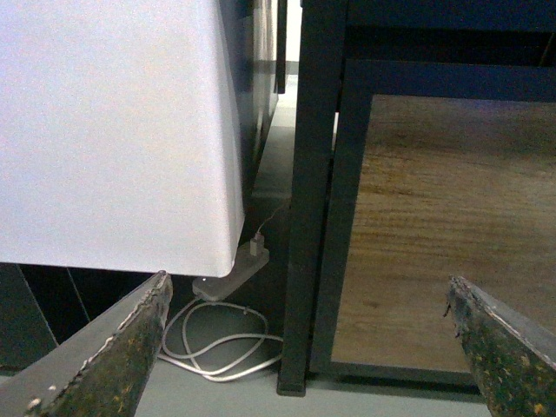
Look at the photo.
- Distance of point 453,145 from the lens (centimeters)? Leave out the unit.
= 36.0
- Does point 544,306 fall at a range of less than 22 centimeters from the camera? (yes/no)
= No.
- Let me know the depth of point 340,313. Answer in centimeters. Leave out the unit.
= 51.1
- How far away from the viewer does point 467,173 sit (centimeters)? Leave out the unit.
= 37.5
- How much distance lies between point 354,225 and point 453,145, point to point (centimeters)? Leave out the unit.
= 14.0
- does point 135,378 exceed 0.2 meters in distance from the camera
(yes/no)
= No.
